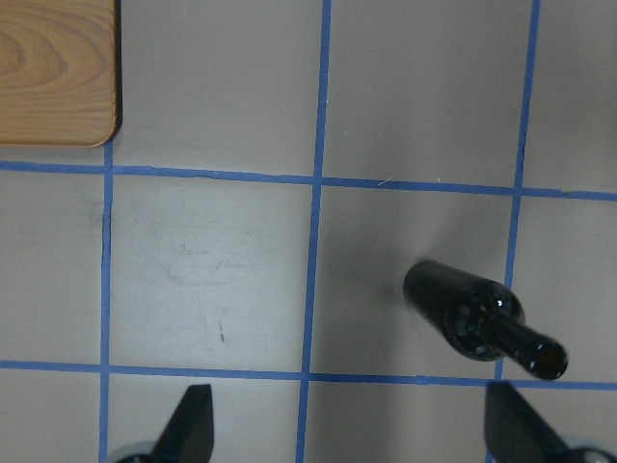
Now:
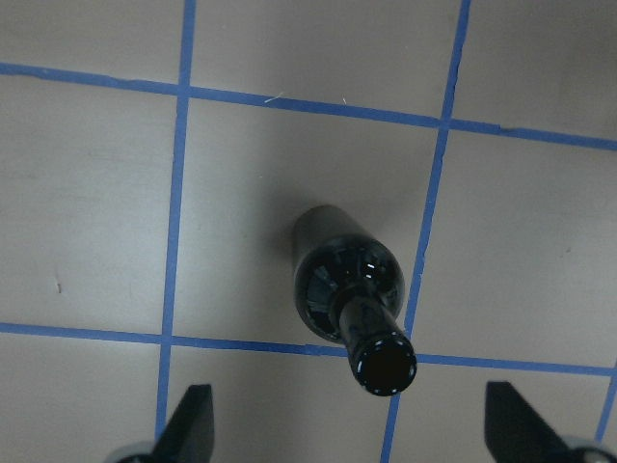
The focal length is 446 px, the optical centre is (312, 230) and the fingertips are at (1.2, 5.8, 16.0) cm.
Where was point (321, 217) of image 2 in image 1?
[431, 270]
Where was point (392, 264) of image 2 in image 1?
[514, 298]
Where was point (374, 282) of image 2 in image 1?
[505, 312]
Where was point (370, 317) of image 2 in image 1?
[524, 331]
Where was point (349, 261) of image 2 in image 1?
[483, 299]
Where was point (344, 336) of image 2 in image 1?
[507, 346]
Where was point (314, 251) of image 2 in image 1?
[453, 295]
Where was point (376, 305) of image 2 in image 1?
[520, 324]
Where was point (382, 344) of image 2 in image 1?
[543, 347]
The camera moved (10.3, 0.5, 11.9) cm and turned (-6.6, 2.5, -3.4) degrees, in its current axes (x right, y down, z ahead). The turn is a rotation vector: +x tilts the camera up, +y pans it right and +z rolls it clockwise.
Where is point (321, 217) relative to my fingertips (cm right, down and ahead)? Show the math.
Match in image 1: (431, 270)
Lens distortion: small
Without the rotation = (431, 270) rotated by (6.6, -2.5, 3.4) degrees = (409, 225)
Parallax in x = 409 - 321 = 88 px
Pixels from centre = 409 - 312 = 97 px
Depth = (focal length · move right - pixels from centre · move ahead) / parallax = (446 · 10.3 - 97 · 11.9) / 88 = (4593.8 - 1154.3) / 88 = 3439.5 / 88 = 39.1 cm
Right of the camera = (x - centre x) · depth / focal length = (321 - 312) · 39.1 / 446 = 0.8 cm
Down from the camera = (y - centre y) · depth / focal length = (217 - 230) · 39.1 / 446 = -1.1 cm
From the fingertips = (right, down, depth) - fingertips = (0.8, -1.1, 39.1) - (1.2, 5.8, 16.0) = (-0.4, -6.9, 23.1) cm
Between the fingers? no
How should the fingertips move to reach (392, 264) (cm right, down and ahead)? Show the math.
Match in image 1: (514, 298)
Lens distortion: small
Without the rotation = (514, 298) rotated by (6.6, -2.5, 3.4) degrees = (486, 256)
Parallax in x = 486 - 392 = 94 px
Pixels from centre = 486 - 312 = 174 px
Depth = (focal length · move right - pixels from centre · move ahead) / parallax = (446 · 10.3 - 174 · 11.9) / 94 = (4593.8 - 2070.6) / 94 = 2523.2 / 94 = 26.8 cm
Right of the camera = (x - centre x) · depth / focal length = (392 - 312) · 26.8 / 446 = 4.8 cm
Down from the camera = (y - centre y) · depth / focal length = (264 - 230) · 26.8 / 446 = 2.0 cm
From the fingertips = (right, down, depth) - fingertips = (4.8, 2.0, 26.8) - (1.2, 5.8, 16.0) = (3.6, -3.8, 10.8) cm
Between the fingers? no
